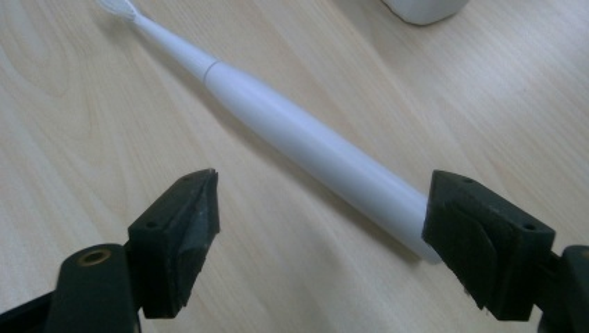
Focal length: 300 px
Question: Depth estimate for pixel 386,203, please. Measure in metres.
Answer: 0.148

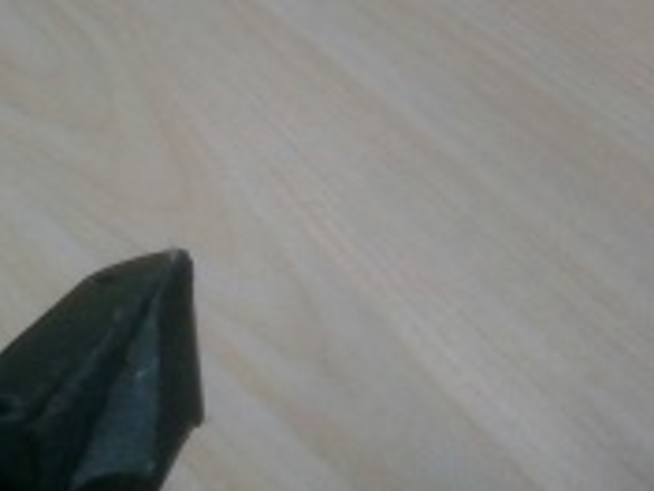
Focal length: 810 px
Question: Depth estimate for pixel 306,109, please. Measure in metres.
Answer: 0.179

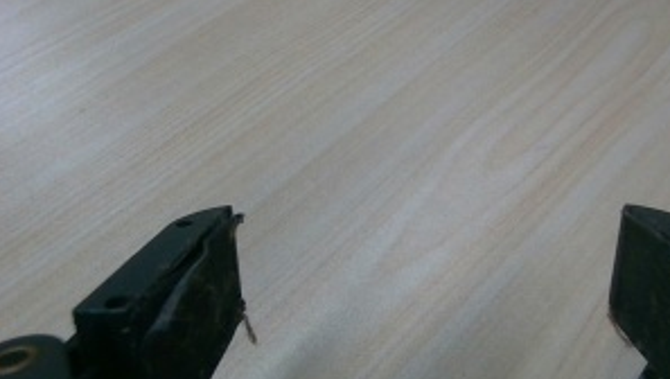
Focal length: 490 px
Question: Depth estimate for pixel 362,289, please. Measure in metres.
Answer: 0.133

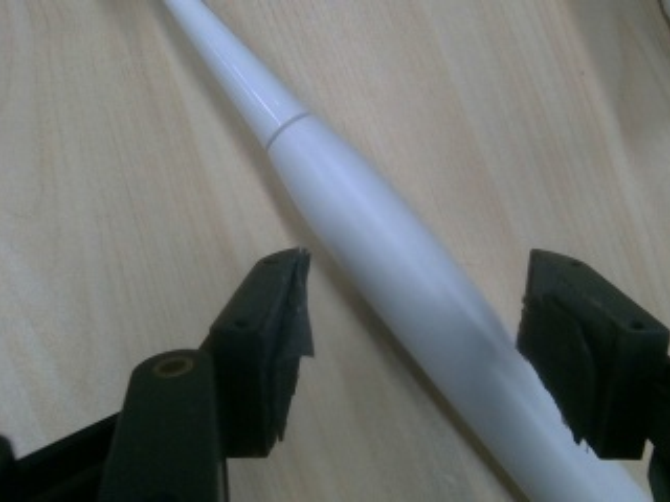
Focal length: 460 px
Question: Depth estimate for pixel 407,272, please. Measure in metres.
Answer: 0.117

